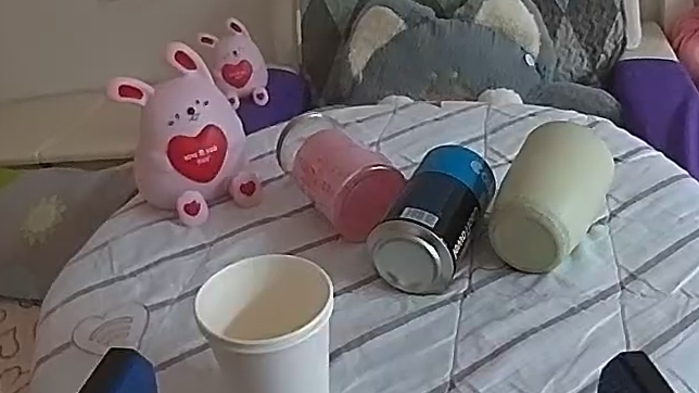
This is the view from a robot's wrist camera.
[request] How wide does the blue tin can measure, in inches?
[reply] 2.3
[request] Which sits closer to the camera, the white paper cup near (x=263, y=315) or the pink plush rabbit near (x=190, y=129), in this frame?
[reply] white paper cup
[request] How much distance lies between the white paper cup near (x=263, y=315) and the pink jar near (x=346, y=178), point to point, in inches?
[reply] 7.6
